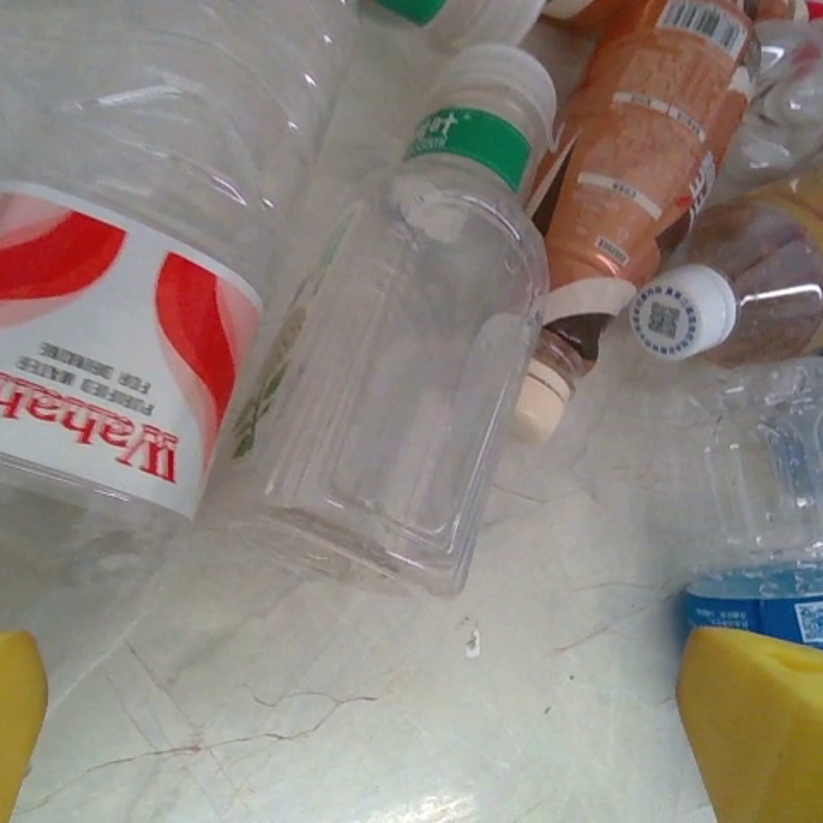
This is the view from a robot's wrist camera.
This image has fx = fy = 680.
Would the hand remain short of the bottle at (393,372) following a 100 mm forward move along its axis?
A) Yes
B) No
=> B
